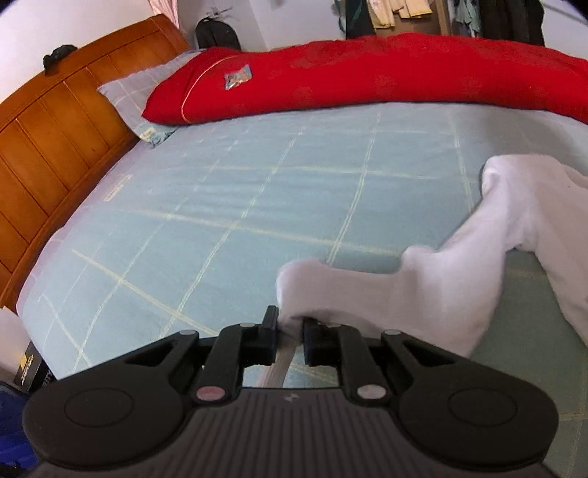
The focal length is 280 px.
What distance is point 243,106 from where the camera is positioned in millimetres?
587

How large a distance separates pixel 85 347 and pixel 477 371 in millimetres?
393

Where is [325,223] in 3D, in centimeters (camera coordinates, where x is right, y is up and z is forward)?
(3.5, 3.3, 28.9)

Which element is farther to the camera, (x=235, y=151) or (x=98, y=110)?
(x=98, y=110)

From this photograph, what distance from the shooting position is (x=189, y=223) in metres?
0.360

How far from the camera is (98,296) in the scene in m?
0.321

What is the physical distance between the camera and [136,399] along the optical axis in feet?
0.176

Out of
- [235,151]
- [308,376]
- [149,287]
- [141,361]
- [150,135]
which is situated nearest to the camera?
[141,361]

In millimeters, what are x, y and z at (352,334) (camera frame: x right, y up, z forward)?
(22, -29, 96)

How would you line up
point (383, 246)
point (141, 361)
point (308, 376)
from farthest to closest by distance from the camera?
point (383, 246)
point (308, 376)
point (141, 361)

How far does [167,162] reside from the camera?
551 mm

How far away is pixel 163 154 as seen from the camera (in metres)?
0.601

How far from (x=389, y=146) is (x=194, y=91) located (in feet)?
1.938

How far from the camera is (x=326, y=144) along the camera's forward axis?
40.0cm

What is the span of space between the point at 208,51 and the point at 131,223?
0.779 meters

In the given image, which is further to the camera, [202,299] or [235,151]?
[235,151]

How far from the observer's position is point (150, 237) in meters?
0.372

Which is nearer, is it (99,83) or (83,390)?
(83,390)

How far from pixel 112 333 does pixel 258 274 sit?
0.652ft

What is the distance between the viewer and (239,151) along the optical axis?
0.470 meters

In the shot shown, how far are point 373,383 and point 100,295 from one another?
39.4cm

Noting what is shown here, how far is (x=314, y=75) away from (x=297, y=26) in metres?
1.761

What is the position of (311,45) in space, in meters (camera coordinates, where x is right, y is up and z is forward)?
(0.050, 0.557, 0.576)
